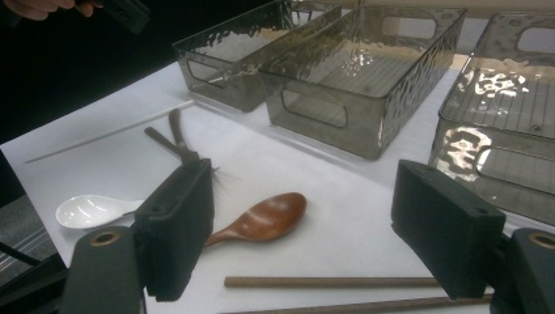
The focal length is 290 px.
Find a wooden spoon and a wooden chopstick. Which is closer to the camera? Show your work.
Wooden spoon: pixel (270, 219), depth ≈ 24.3 cm
Wooden chopstick: pixel (233, 281), depth ≈ 22.0 cm
Compare the depths: 22.0 < 24.3
Closer to the camera: wooden chopstick
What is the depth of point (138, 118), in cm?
44.0
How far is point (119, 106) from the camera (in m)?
0.477
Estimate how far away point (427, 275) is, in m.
0.206
